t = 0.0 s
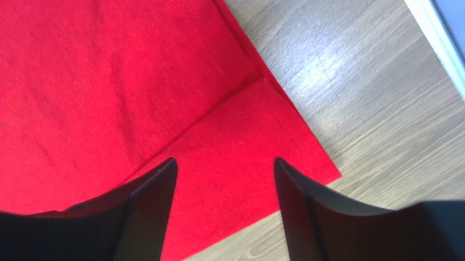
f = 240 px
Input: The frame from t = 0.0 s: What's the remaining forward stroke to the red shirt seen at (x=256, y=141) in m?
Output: 0.044
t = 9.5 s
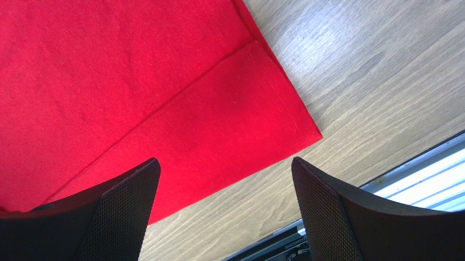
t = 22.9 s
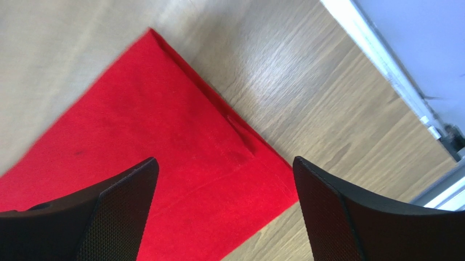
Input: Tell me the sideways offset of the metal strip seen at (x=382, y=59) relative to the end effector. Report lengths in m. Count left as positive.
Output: -0.130
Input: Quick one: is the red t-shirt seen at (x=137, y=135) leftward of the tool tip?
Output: yes
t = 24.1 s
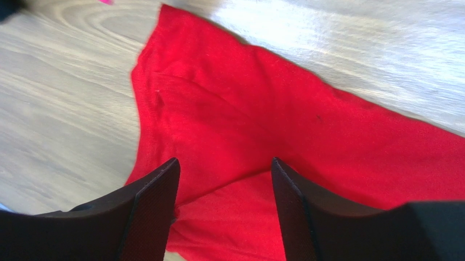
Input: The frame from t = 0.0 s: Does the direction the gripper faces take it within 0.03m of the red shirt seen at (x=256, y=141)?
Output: no
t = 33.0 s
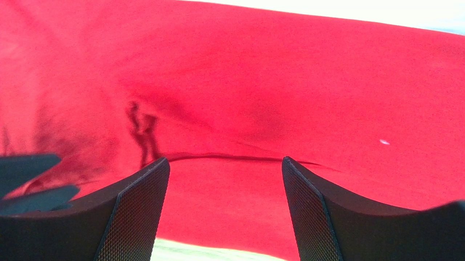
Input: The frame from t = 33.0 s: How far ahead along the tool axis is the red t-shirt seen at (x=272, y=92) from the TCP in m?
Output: 0.067
